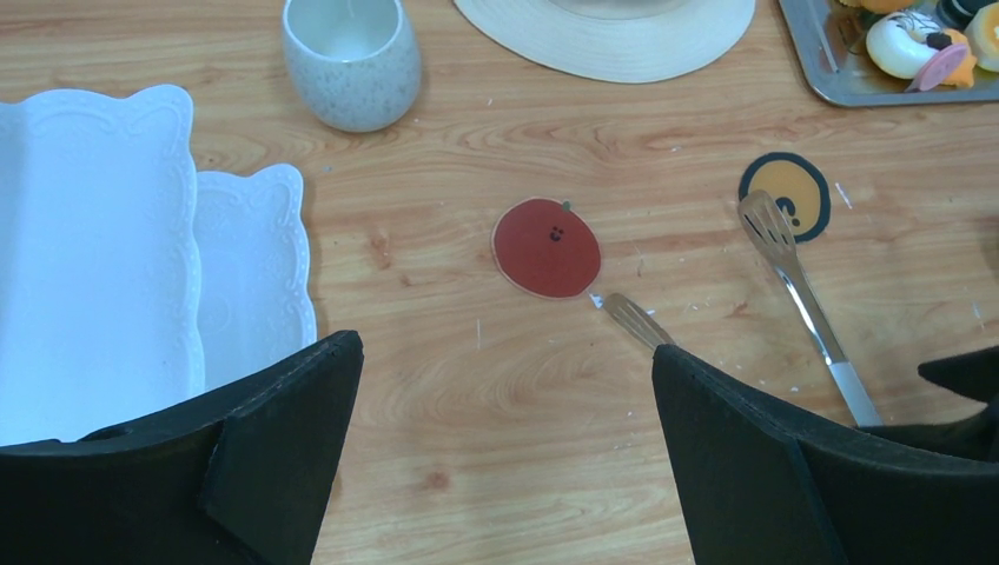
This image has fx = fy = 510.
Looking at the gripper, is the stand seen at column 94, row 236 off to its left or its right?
left

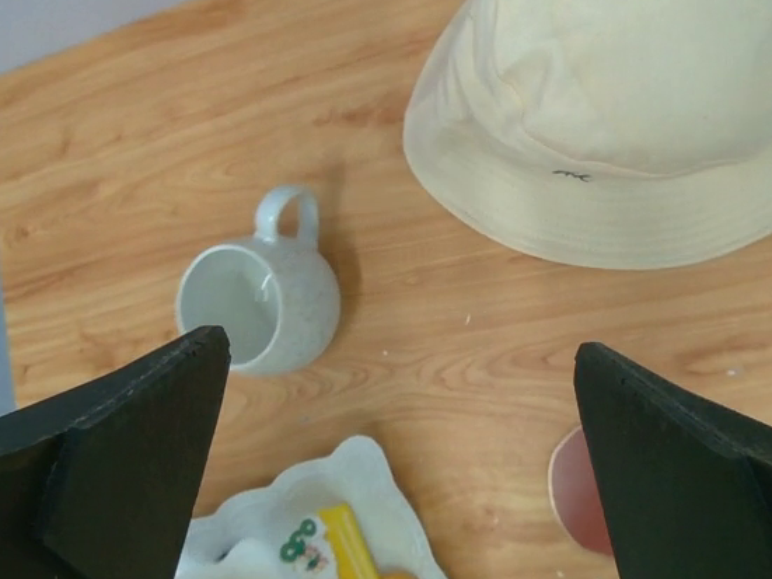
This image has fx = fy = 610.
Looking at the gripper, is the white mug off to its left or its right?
left

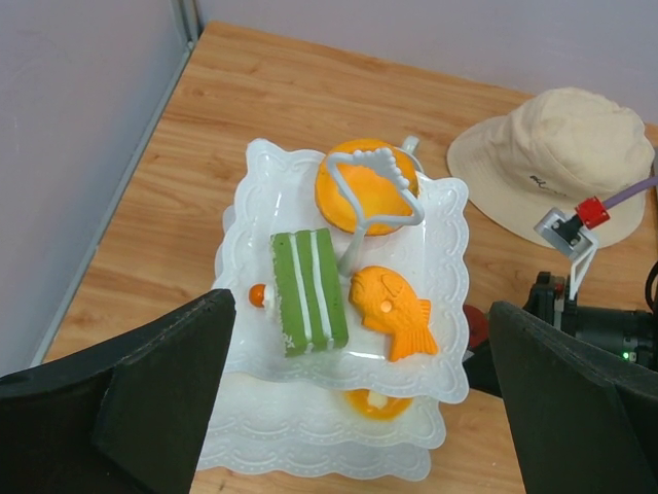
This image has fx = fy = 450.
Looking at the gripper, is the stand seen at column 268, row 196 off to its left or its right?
left

